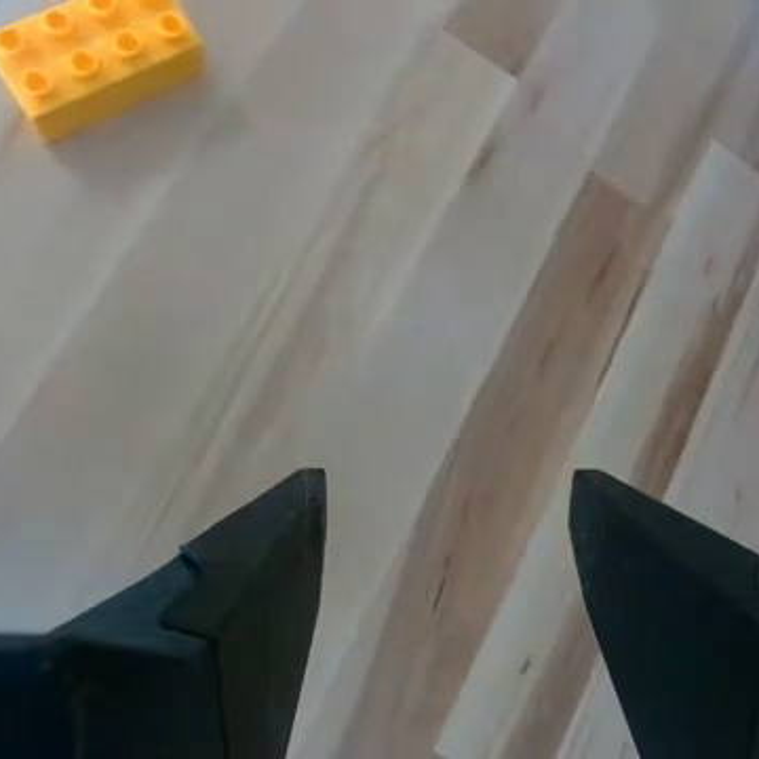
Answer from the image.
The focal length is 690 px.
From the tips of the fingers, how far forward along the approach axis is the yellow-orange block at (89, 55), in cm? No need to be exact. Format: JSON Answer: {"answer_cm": 15}
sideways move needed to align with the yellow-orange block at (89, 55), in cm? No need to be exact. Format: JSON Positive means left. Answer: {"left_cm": 11}
